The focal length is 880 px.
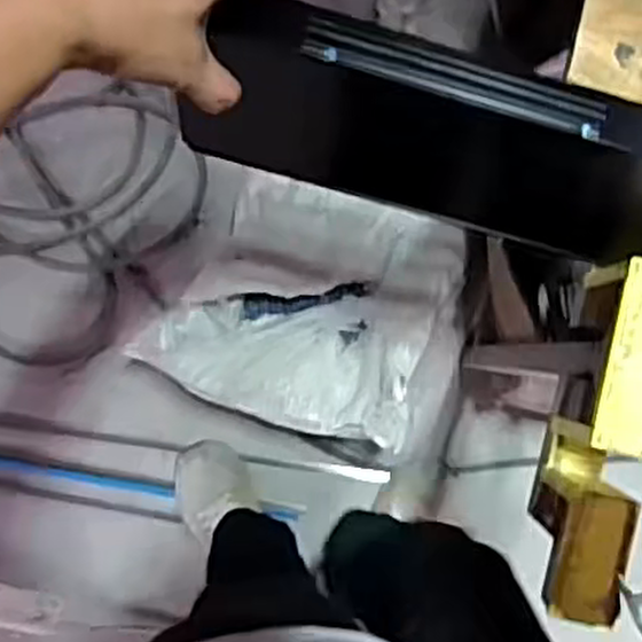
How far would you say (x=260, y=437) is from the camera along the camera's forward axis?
4.721ft

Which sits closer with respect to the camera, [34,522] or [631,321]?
[631,321]

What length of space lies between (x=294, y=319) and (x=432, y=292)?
7.65 inches

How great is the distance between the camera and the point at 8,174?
4.835 feet

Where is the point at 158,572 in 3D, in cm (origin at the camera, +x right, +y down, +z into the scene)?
(-23.9, 38.6, 143.8)

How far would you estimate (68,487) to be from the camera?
1.458m

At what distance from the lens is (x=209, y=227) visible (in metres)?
1.472

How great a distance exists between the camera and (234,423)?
1416 millimetres

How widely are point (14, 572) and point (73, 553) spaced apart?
0.093m

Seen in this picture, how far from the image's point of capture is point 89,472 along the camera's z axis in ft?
4.762

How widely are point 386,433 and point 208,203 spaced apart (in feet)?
1.798

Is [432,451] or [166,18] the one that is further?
[432,451]

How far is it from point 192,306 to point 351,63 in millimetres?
761

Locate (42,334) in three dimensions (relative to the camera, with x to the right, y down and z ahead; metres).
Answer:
(-0.421, 0.018, 1.466)

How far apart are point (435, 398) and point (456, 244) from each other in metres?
0.272

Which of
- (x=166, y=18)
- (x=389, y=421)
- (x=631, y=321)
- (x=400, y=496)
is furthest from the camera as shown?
(x=400, y=496)

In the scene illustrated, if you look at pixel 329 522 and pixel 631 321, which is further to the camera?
pixel 329 522

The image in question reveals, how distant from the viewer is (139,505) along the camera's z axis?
1442mm

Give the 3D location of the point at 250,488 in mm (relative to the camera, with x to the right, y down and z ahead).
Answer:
(-101, 261, 1428)

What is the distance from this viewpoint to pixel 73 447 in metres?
1.457

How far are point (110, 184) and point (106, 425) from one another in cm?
38.4

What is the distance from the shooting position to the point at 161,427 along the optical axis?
143.4 centimetres

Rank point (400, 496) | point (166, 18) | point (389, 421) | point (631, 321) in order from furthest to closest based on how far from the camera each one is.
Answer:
point (400, 496)
point (389, 421)
point (631, 321)
point (166, 18)
